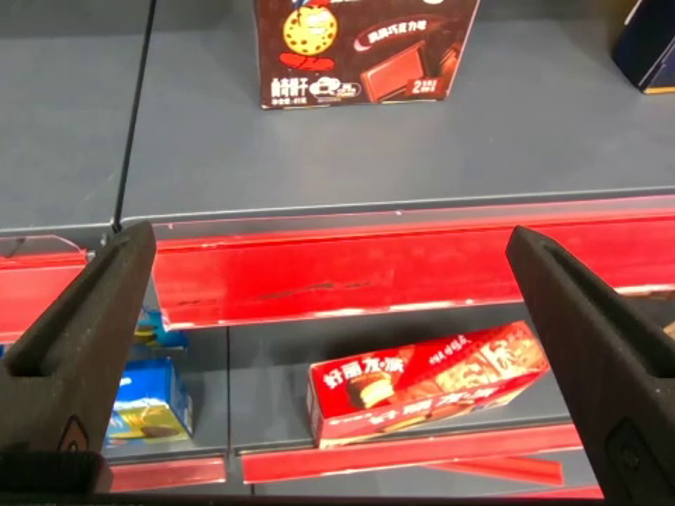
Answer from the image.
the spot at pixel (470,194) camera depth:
7.5 in
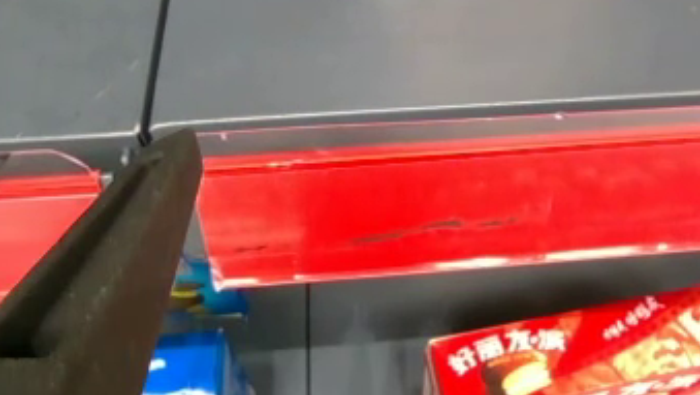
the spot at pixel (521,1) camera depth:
7.8 in
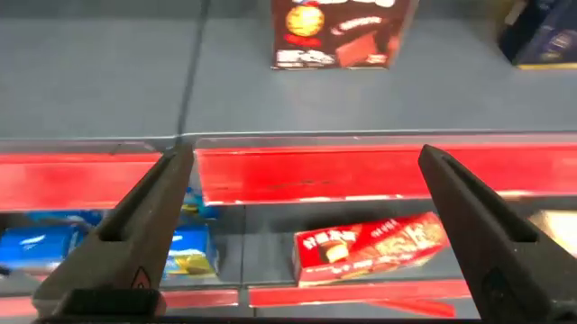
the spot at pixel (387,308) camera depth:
21.0 in
